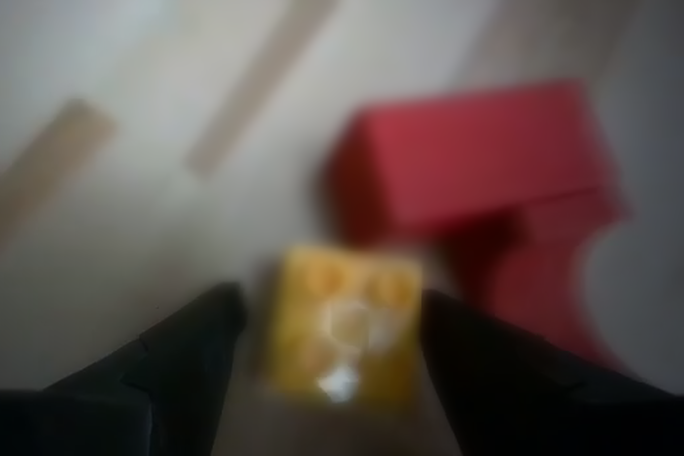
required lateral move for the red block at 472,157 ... Right.
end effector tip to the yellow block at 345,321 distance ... 0.016 m.
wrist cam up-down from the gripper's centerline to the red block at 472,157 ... Up 0.038 m.
